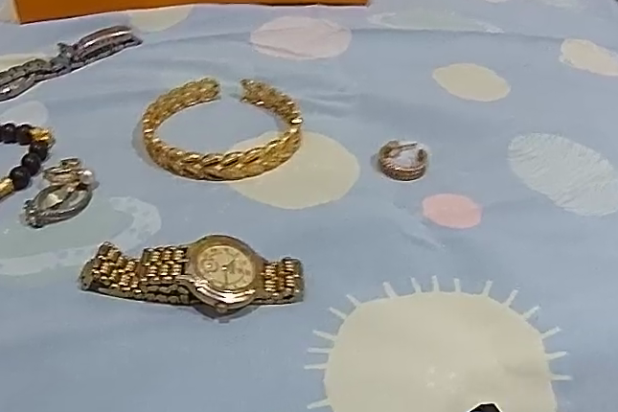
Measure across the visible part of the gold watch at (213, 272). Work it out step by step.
Real size ≈ 6.0 cm
Edge pixels: (96, 254), (301, 287)
Size in the image = sqrt((301 - 96)^2 + (287 - 254)^2) = 208 px
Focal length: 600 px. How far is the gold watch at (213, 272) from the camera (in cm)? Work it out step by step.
Depth = focal length * real size / size in the image = 600 * 6.0 / 208 = 17.3 cm
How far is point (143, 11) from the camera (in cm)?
30.8
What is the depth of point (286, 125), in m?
0.22
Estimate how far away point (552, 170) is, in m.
0.20
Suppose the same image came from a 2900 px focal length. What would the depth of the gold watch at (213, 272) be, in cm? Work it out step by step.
Depth = focal length * real size / size in the image = 2900 * 6.0 / 208 = 83.7 cm
